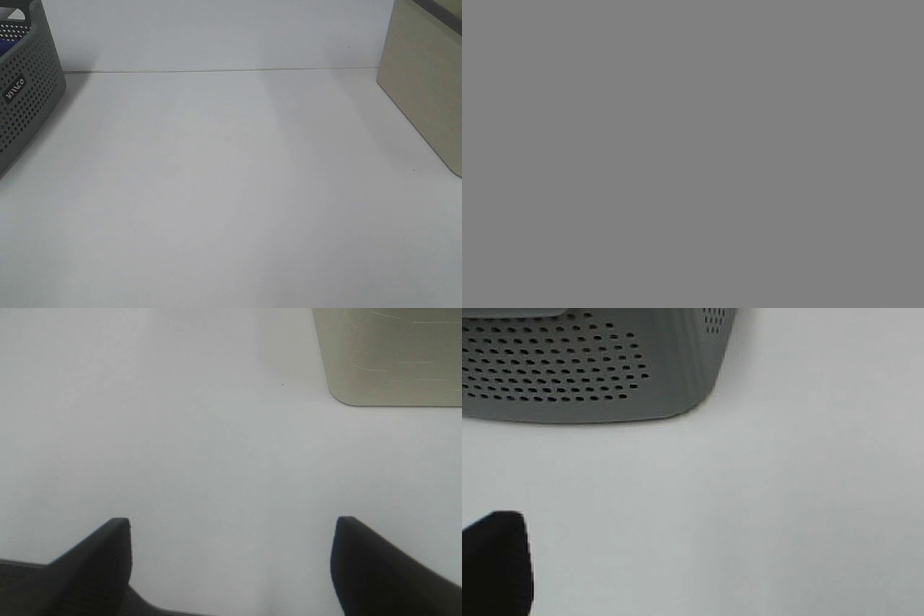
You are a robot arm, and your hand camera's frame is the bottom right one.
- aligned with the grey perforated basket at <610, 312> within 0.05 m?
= nope
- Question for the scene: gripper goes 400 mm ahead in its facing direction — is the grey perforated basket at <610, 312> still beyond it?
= nope
